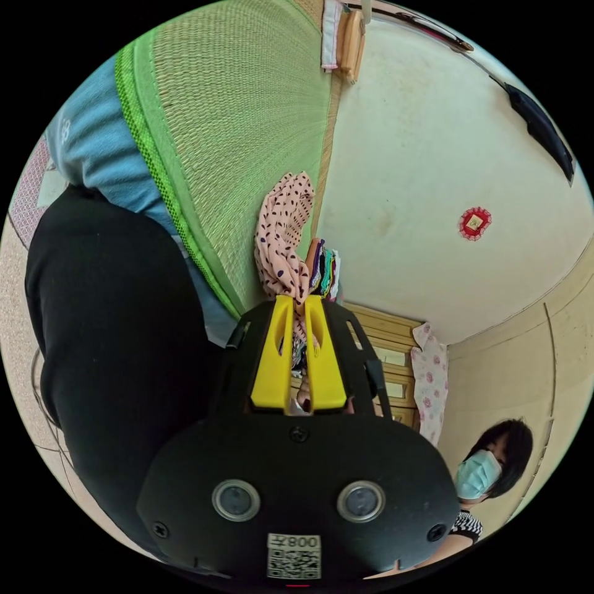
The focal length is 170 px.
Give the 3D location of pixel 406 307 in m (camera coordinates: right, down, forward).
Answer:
(1.892, 0.090, 2.723)

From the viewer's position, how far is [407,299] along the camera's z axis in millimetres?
2510

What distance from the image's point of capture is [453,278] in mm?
1767

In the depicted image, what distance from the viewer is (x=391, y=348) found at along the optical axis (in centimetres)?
272.6

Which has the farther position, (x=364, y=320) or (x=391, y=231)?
(x=364, y=320)

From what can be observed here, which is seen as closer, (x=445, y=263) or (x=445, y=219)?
(x=445, y=219)

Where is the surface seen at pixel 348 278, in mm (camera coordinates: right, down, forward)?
(744, -365, 2527)

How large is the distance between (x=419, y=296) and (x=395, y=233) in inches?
51.36

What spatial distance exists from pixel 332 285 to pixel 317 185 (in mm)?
855

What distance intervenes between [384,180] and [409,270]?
1.252 metres

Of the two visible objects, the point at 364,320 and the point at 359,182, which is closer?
the point at 359,182

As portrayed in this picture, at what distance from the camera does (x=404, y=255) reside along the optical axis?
1.793 m

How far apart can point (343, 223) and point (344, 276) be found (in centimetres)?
97.3

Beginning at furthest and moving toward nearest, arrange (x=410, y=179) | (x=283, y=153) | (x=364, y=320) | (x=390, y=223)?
1. (x=364, y=320)
2. (x=390, y=223)
3. (x=410, y=179)
4. (x=283, y=153)

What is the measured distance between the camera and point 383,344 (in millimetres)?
2742

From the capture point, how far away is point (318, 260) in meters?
1.652

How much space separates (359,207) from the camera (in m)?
1.467

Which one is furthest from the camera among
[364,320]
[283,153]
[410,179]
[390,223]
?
[364,320]

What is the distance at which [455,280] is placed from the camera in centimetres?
177.4

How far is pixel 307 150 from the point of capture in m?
0.586

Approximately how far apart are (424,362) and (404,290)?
1453 millimetres

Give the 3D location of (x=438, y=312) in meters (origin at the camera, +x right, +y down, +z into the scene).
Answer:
(2.478, 0.179, 2.517)

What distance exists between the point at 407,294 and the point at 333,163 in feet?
7.093
